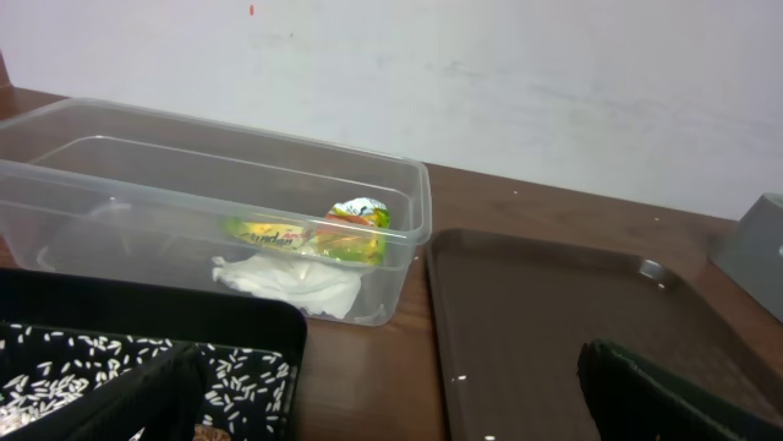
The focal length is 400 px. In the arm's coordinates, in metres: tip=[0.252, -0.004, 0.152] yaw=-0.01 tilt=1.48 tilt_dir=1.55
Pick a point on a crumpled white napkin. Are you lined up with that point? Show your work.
Crumpled white napkin: pixel (295, 281)
Spot straight below the gripper: below the image
Error right in the image ≈ -0.049 m
Error up in the image ≈ 0.161 m
Image right, in the arm's axes = (cos(yaw), sin(yaw)) = (cos(-0.01), sin(-0.01)) = (1.000, -0.010)
Image up, in the arm's axes = (-sin(yaw), cos(yaw)) = (0.010, 1.000)
Move = error right × image right + error up × image up = -0.049 × (1.000, -0.010) + 0.161 × (0.010, 1.000) = (-0.047, 0.161) m
Target = tip + move = (0.252, -0.004) + (-0.047, 0.161) = (0.205, 0.157) m
Length of the move = √((-0.047)² + 0.161²) = 0.168 m
Lined up (within 0.02 m)? 0.168 ≥ 0.02, so no
